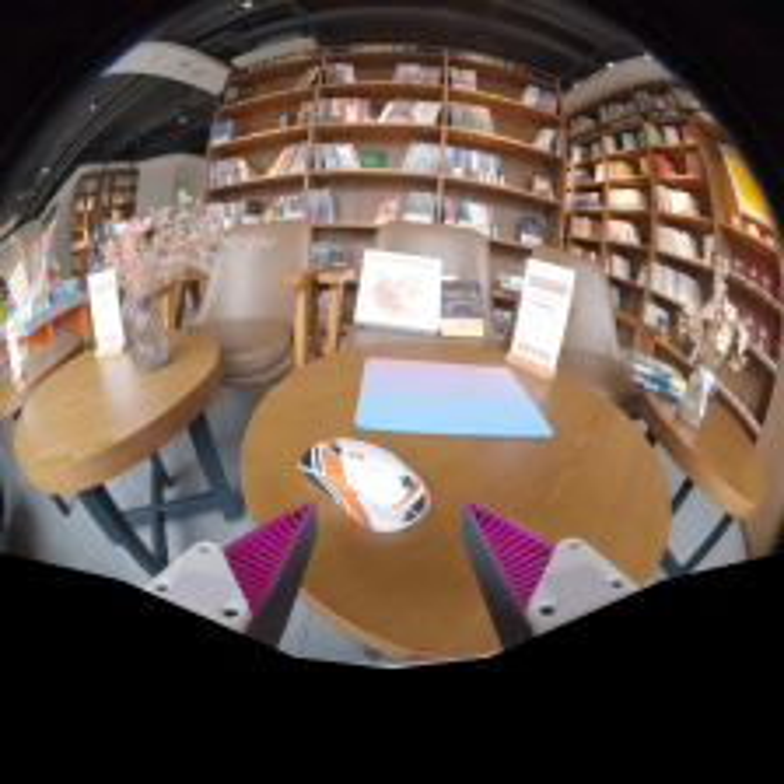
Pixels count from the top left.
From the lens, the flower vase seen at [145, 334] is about 41 centimeters away.
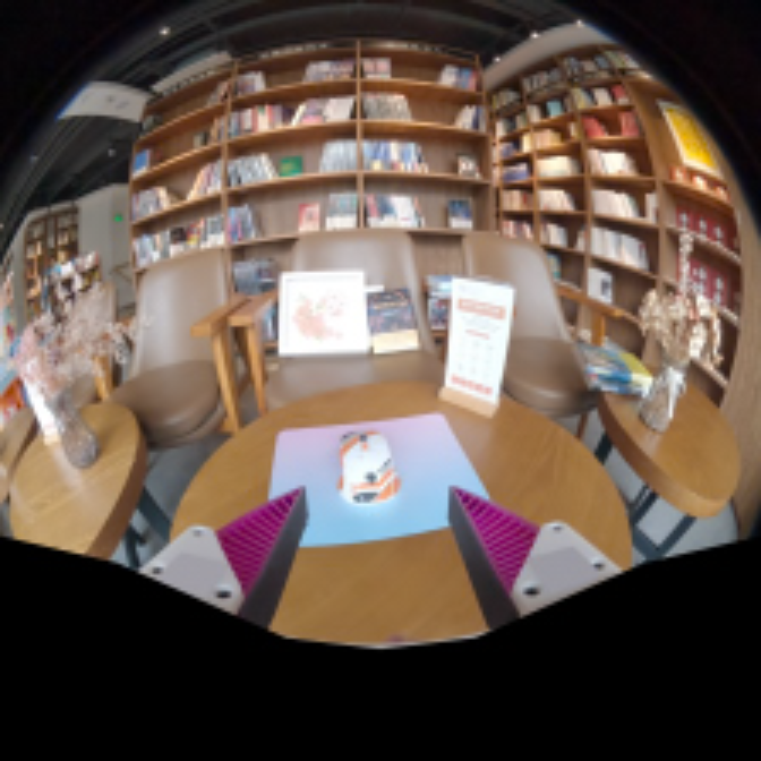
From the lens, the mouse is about 32 centimeters away.
